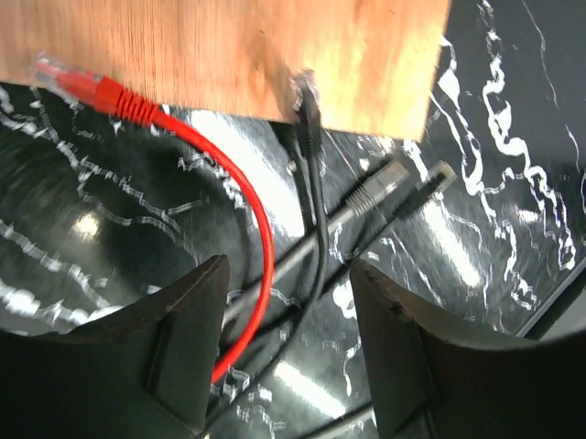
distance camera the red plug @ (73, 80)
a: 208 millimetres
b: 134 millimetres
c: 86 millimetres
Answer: b
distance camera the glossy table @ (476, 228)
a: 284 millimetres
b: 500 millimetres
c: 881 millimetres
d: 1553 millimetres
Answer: a
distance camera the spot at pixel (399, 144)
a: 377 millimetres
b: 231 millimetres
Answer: b
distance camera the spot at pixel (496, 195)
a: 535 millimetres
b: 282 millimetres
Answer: b
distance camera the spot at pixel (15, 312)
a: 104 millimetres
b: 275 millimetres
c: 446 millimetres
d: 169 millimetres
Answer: d
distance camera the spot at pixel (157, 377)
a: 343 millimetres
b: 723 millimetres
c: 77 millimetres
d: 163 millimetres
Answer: c
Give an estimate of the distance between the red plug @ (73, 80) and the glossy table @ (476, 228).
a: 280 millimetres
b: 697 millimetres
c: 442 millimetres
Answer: a
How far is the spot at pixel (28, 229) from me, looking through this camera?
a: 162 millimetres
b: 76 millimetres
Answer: a
